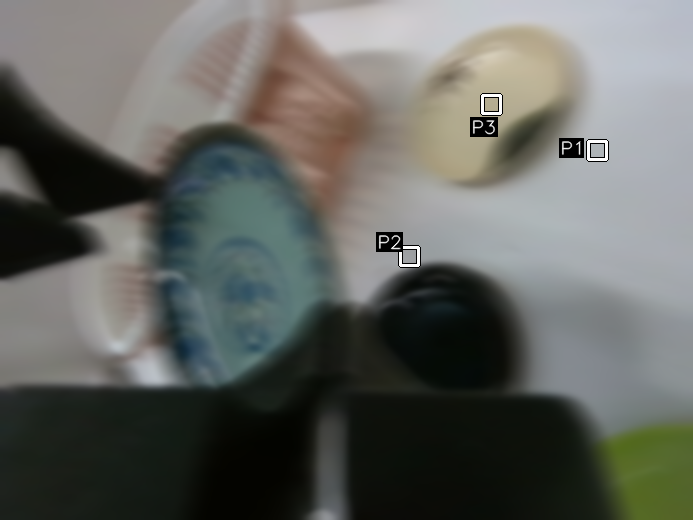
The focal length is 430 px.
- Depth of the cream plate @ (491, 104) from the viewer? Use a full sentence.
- Measured from the camera, the cream plate @ (491, 104) is 389 mm away.
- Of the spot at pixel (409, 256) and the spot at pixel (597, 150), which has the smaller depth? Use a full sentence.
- Weighing the spot at pixel (409, 256) against the spot at pixel (597, 150) for camera distance, the nearer is the spot at pixel (597, 150).
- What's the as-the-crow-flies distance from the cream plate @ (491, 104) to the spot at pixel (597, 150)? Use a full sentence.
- The cream plate @ (491, 104) and the spot at pixel (597, 150) sit about 111 mm from each other.
